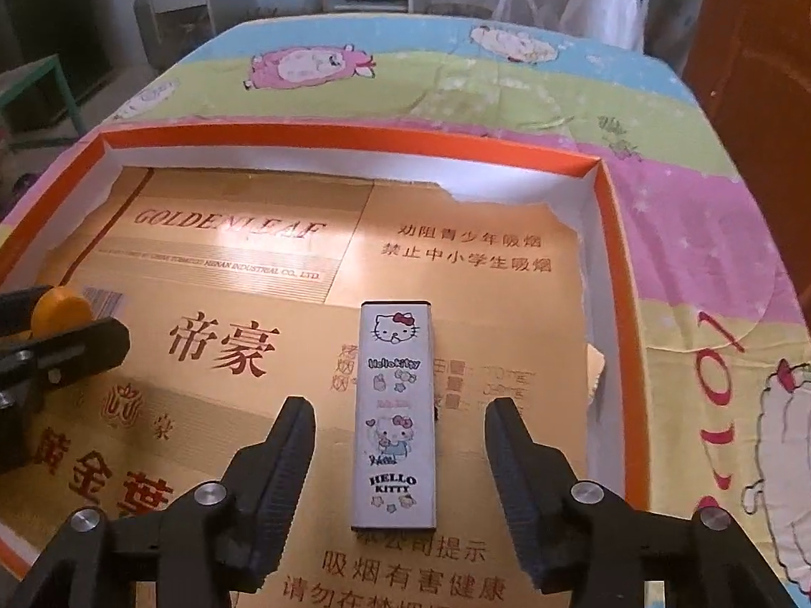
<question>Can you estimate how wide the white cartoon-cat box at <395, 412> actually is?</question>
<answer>2.5cm</answer>
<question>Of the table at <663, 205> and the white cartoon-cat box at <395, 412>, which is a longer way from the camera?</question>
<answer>The table</answer>
